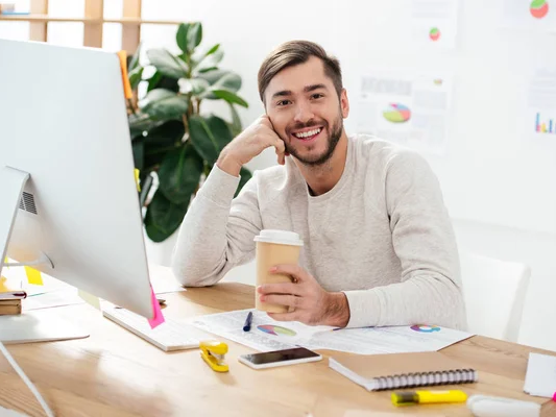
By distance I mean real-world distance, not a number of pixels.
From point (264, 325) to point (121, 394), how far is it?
0.45 meters

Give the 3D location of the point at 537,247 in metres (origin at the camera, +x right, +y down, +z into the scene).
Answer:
(0.98, 0.15, 3.28)

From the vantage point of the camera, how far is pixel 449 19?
3.38 m

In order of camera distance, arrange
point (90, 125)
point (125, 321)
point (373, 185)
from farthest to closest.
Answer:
1. point (373, 185)
2. point (125, 321)
3. point (90, 125)

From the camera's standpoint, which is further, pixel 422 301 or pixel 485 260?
pixel 485 260

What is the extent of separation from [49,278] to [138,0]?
8.67ft

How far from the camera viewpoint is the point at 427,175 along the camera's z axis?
2084 mm

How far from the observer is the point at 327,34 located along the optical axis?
3.78m

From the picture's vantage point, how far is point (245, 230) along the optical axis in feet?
7.42

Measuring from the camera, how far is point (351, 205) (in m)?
2.17

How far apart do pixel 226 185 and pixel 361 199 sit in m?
0.34

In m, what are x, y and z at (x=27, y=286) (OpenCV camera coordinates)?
(-0.57, 0.18, 1.99)

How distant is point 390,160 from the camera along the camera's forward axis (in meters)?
2.13

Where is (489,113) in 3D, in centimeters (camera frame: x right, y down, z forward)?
(81, -36, 332)

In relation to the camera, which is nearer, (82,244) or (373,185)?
(82,244)

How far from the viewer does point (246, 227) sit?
7.43 ft

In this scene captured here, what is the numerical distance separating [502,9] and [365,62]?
2.06ft

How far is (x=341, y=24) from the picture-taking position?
372cm

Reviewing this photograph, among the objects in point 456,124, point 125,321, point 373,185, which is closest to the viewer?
point 125,321

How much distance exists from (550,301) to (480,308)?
1306mm

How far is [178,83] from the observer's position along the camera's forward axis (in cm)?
414

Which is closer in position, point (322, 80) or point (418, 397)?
point (418, 397)

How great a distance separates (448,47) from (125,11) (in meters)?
1.81
